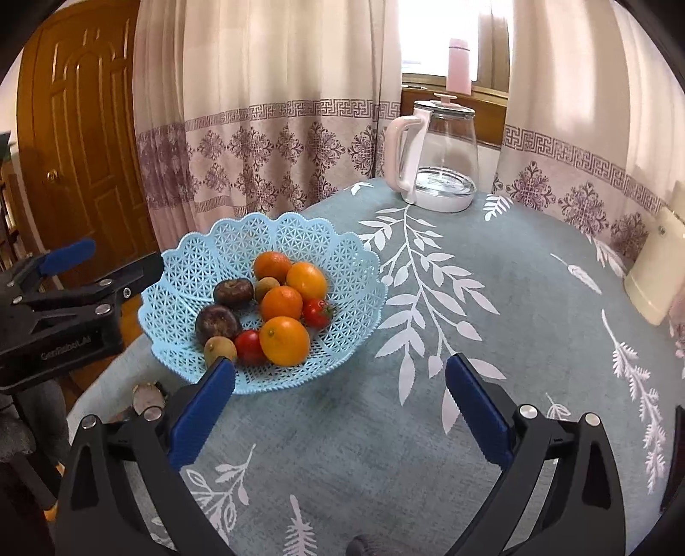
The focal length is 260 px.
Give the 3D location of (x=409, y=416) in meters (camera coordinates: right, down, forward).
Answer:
(0.051, 0.100, 0.173)

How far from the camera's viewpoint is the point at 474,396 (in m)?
0.085

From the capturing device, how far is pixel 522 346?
21.1 centimetres

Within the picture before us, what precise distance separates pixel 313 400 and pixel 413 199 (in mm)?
378

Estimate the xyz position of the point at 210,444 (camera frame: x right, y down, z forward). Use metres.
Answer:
(-0.096, 0.120, 0.150)

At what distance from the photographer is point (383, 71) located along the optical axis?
19.43 inches

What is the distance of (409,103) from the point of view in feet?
1.764

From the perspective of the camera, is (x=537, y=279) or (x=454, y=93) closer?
(x=537, y=279)

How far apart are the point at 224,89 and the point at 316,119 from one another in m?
0.428

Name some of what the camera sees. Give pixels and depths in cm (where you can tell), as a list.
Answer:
- cream thermos (655, 273)
- light blue lattice basket (192, 265): 24.6 cm
- glass kettle (441, 162)

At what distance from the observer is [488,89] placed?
478 millimetres

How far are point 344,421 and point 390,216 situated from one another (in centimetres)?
30.8

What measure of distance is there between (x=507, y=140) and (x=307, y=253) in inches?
19.17

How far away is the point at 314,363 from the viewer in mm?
192

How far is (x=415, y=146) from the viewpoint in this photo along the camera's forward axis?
1.235 feet

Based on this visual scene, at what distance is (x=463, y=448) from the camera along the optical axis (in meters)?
0.148

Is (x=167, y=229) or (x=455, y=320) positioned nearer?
(x=455, y=320)

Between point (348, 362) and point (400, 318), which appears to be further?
point (400, 318)
